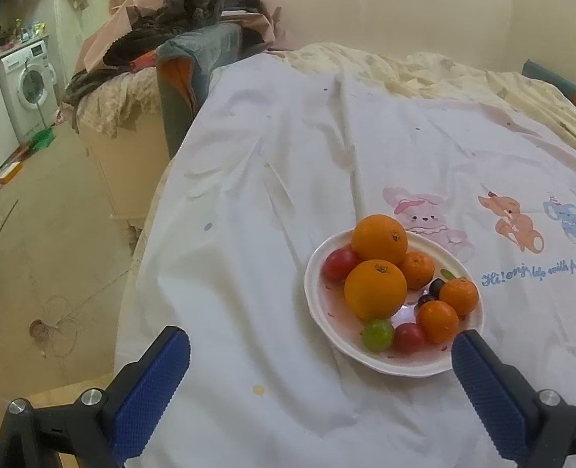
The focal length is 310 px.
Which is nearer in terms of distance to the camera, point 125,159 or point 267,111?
point 267,111

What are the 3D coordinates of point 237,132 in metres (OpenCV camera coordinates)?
(-0.084, -0.164, 0.483)

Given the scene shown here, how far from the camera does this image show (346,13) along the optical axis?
1.247m

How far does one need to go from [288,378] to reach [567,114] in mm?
1192

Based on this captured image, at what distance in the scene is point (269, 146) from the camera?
503 mm

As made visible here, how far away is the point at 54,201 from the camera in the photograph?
1.239 m

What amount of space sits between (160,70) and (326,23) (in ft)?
3.971

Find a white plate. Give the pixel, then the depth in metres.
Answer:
(318,302), 0.288 metres

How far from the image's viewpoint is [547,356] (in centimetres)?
23.6

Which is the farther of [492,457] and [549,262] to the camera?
[549,262]

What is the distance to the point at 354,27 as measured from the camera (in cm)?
130.1

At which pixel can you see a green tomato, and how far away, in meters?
[378, 334], 0.260 meters

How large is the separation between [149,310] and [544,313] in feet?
1.494

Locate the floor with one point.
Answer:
(40,246)

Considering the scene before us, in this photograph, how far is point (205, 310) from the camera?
271 mm

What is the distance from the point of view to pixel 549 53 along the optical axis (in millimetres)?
998

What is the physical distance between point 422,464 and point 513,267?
278mm

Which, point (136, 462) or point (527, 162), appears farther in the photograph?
point (527, 162)

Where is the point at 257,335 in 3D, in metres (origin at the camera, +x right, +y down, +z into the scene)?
(-0.027, 0.087, 0.257)

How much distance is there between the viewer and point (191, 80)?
0.438 meters
